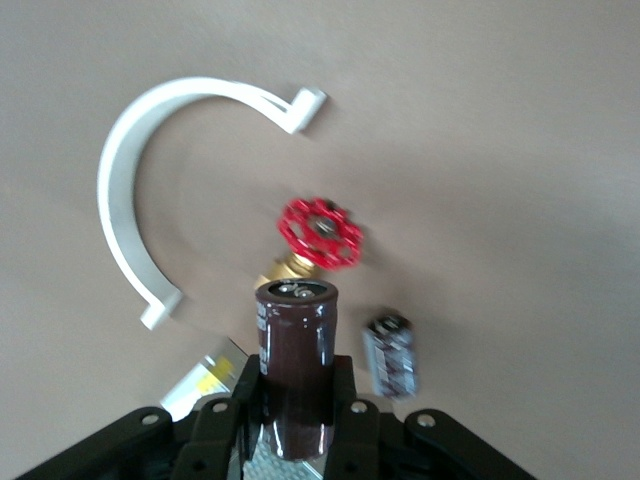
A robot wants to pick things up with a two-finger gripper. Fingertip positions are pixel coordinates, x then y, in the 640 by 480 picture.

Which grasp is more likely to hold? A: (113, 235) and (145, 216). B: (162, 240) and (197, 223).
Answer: A

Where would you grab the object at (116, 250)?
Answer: [[102, 122], [161, 169]]

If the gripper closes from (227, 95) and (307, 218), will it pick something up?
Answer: No

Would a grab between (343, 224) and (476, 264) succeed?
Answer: No

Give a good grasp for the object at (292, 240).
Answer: [[282, 170], [358, 288]]

